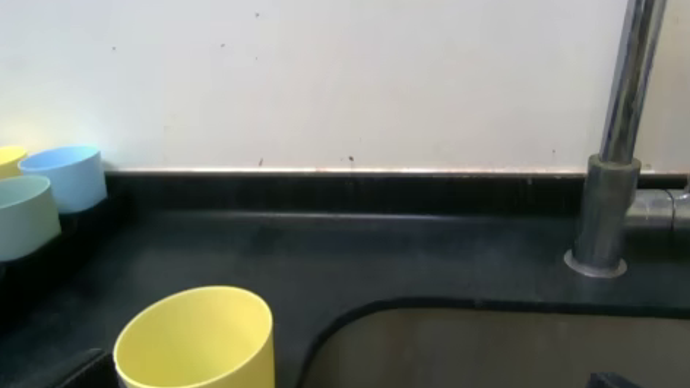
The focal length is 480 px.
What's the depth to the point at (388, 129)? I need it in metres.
The point at (388, 129) sits about 0.481 m away.

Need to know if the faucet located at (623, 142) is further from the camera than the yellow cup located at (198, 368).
Yes

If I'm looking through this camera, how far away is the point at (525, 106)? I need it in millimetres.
The depth is 449 mm.

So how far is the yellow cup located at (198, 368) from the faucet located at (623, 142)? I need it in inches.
Estimated: 13.0 in.

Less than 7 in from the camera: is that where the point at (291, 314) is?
No

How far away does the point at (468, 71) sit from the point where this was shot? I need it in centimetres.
Its depth is about 44.5 cm.

